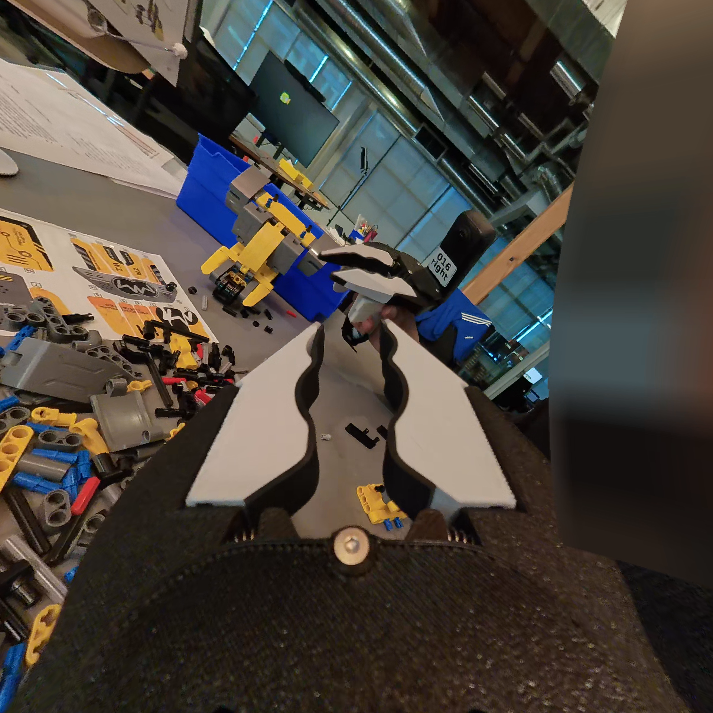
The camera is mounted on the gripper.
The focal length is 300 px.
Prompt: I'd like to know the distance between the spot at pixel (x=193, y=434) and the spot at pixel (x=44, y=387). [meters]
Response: My estimate is 0.128 m.

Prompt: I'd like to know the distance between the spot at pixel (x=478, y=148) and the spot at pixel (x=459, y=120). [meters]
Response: My estimate is 0.470 m.

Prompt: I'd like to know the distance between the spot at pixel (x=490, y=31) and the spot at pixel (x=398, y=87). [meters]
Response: My estimate is 1.787 m.

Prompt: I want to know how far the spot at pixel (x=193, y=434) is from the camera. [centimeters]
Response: It's 7.8 cm away.

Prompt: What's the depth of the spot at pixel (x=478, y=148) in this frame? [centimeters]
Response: 438.0 cm from the camera.

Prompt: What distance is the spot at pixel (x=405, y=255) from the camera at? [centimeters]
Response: Around 36.1 cm.

